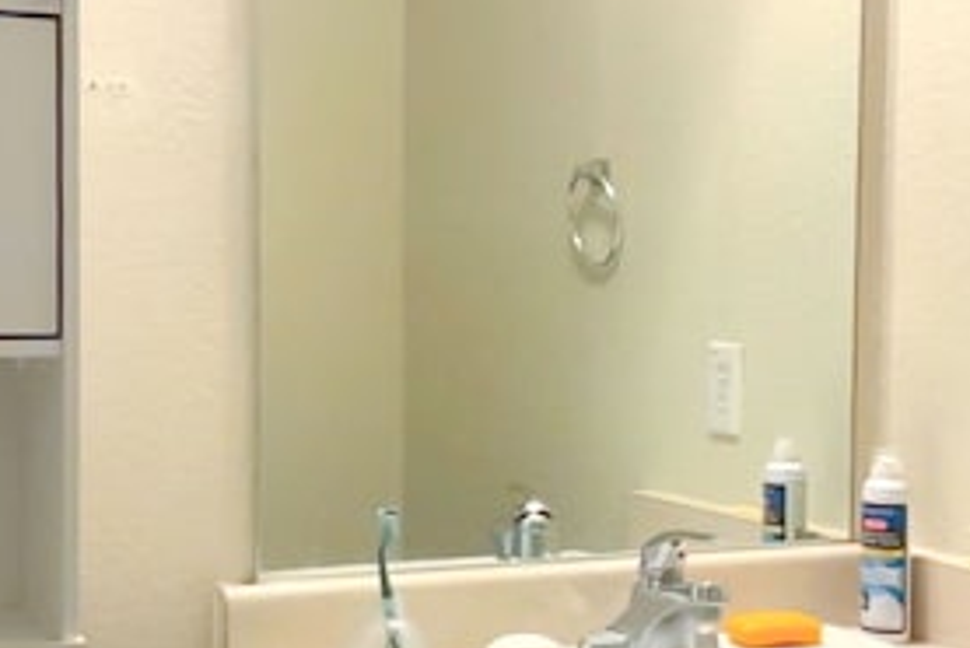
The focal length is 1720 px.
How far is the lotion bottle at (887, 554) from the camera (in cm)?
172.5
